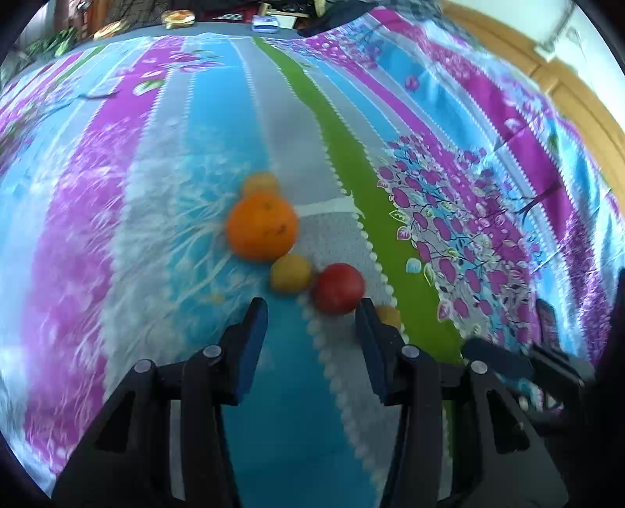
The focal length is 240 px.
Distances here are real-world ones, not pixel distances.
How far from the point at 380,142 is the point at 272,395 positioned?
274mm

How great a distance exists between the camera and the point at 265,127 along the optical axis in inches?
8.12

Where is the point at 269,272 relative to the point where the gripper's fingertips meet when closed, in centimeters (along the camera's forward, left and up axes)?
(0.1, 2.2, 2.1)

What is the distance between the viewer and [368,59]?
18.46 inches

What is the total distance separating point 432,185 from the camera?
0.246 m

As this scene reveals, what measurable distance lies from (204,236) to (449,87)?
20.69 inches

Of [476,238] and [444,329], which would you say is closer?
[444,329]

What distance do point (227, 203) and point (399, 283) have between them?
129mm

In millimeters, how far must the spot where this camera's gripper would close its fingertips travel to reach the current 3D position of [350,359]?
37

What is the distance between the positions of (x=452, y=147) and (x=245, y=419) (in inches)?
18.57

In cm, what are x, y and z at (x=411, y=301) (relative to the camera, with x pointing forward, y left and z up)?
(15.3, -7.1, -3.7)

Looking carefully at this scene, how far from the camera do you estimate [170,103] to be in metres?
0.190

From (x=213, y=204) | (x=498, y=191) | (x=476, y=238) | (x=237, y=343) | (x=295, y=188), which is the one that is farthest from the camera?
(x=498, y=191)

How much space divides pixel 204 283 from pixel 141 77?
1.065 feet

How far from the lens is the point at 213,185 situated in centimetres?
15.6

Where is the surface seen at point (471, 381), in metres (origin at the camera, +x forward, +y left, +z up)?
(0.055, -0.053, -0.044)

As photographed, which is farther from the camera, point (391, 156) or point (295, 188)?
point (391, 156)

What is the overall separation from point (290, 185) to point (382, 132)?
0.588 feet

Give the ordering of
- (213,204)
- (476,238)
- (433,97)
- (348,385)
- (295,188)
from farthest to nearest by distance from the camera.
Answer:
(433,97) → (476,238) → (295,188) → (213,204) → (348,385)

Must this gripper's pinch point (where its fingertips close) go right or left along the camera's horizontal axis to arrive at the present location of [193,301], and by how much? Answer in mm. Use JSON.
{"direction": "left", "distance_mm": 60}

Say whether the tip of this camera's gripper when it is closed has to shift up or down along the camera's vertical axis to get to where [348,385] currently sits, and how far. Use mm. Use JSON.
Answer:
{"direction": "down", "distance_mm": 40}

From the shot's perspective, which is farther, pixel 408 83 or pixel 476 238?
pixel 408 83

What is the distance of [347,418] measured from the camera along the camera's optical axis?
0.338 feet

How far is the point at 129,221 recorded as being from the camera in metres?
0.119

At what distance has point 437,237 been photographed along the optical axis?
197 millimetres

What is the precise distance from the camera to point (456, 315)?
15.7 cm

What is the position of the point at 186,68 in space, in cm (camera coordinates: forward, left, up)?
(24.5, 18.1, 26.7)
